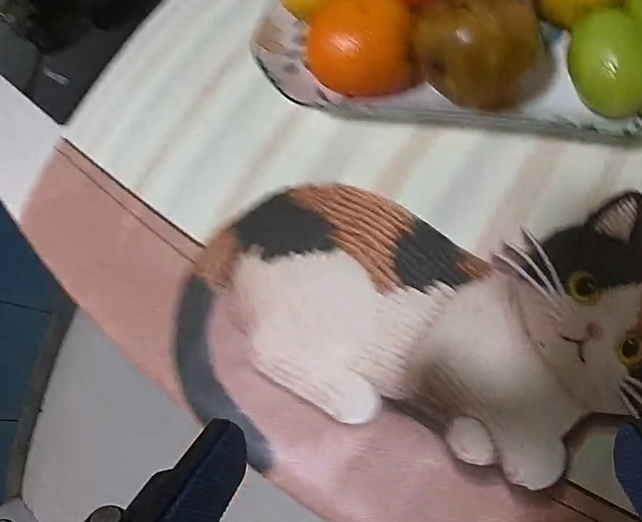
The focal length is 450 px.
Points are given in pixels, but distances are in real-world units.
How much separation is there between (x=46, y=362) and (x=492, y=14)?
5.158ft

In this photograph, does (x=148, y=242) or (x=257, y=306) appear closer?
(x=257, y=306)

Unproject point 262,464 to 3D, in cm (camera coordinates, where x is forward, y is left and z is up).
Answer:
(22.2, 3.5, -10.7)

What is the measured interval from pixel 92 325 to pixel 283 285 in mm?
1297

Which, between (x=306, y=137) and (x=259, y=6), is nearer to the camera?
(x=306, y=137)

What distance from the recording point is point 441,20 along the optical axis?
0.597 feet

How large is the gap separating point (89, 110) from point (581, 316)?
411 mm

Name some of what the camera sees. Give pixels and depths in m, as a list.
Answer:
- pale tiled floor [118,438]: 1.175 m

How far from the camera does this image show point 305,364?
228mm

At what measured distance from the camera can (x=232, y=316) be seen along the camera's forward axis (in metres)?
0.25

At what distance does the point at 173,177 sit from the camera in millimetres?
291

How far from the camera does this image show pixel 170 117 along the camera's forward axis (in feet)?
1.01

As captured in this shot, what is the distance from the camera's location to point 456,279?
0.21 metres

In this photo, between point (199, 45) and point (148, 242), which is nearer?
point (148, 242)

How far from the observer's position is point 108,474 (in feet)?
3.82

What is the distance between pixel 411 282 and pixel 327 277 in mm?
44

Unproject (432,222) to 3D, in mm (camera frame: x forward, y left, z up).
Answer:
(226, -57, 20)

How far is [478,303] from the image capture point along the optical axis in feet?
0.68
